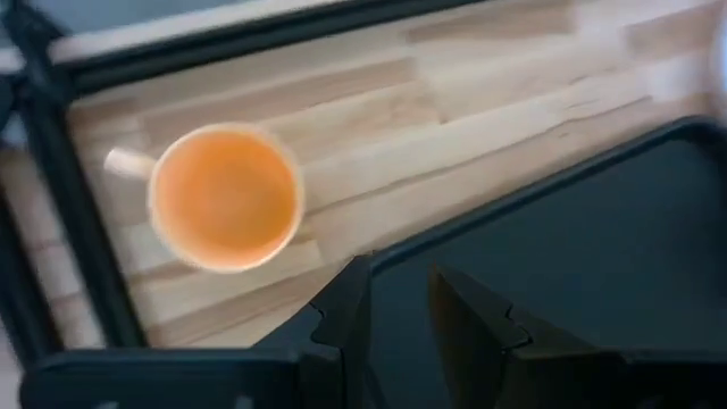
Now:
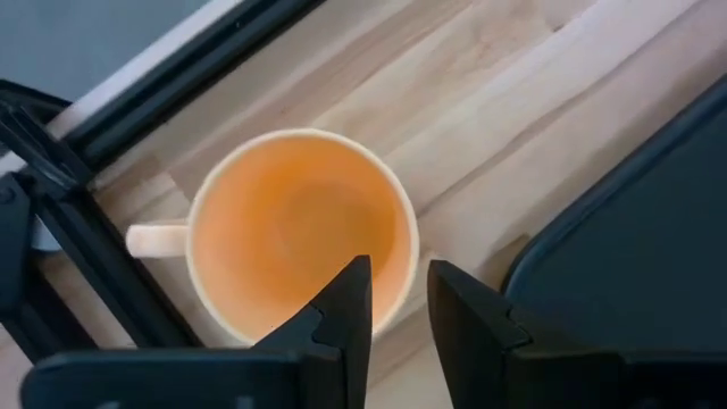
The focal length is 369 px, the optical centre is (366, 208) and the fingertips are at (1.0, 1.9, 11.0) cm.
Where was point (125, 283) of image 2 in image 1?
[73, 189]
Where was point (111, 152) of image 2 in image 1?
[99, 86]
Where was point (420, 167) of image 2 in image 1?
[323, 180]
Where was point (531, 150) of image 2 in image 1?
[399, 194]
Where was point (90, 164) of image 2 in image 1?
[77, 89]
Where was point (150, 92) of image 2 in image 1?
[149, 56]
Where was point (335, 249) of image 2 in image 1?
[247, 215]
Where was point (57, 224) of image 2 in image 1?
[32, 124]
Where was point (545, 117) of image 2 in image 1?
[417, 176]
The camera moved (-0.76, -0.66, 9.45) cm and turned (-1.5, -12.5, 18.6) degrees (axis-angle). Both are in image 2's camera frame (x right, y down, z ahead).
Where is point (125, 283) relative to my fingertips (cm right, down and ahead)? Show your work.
Same point in image 1: (73, 189)
Lens distortion: small
With the camera's turn undone = (73, 189) rotated by (1.5, 12.5, -18.6) degrees = (192, 253)
Shift in x = 192 - 125 = 67 px
Pixels from centre = 192 - 366 = -174 px
Depth = (focal length × move right - pixels from centre × move ahead) / shift = (369 × (-0.76) - (-174) × 9.45) / 67 = (-280.44 - (-1644.3)) / 67 = 1363.86 / 67 = 20.4 cm
Right of the camera ≈ -13.5 cm
Down from the camera ≈ 4.2 cm
Offset = (right, down, depth) - fingertips = (-13.5, 4.2, 20.4) - (1.0, 1.9, 11.0) = (-14.5, 2.3, 9.4) cm
Is that point where the fingertips would close? no
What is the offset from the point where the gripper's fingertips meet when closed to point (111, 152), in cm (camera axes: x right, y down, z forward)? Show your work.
Same point in image 1: (99, 86)
Lens distortion: small
With the camera's turn undone = (99, 86) rotated by (1.5, 12.5, -18.6) degrees = (182, 160)
Shift in x = 182 - 111 = 71 px
Pixels from centre = 182 - 366 = -184 px
Depth = (focal length × move right - pixels from centre × move ahead) / shift = (369 × (-0.76) - (-184) × 9.45) / 71 = (-280.44 - (-1738.8)) / 71 = 1458.36 / 71 = 20.5 cm
Right of the camera ≈ -14.3 cm
Down from the camera ≈ -3.1 cm
Offset = (right, down, depth) - fingertips = (-14.3, -3.1, 20.5) - (1.0, 1.9, 11.0) = (-15.3, -5.0, 9.5) cm
Is that point where the fingertips would close? no
